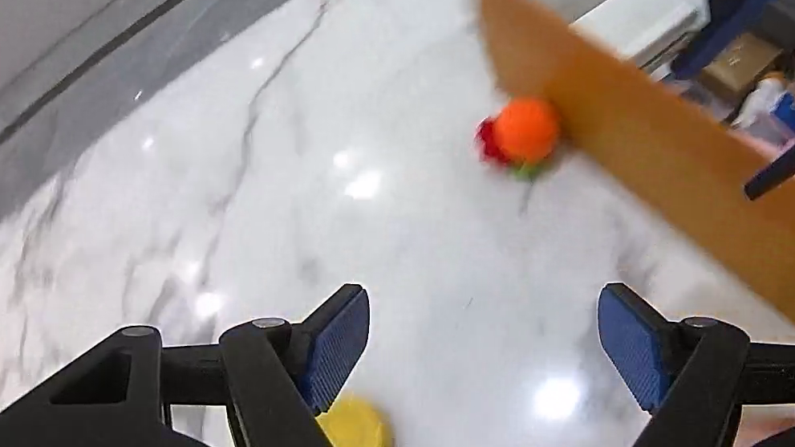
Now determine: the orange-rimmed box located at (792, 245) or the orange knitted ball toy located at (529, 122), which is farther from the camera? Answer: the orange knitted ball toy
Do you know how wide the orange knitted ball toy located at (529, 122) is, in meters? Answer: 0.043 meters
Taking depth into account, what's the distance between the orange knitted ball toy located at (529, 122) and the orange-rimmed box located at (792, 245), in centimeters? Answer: 18.1 centimeters
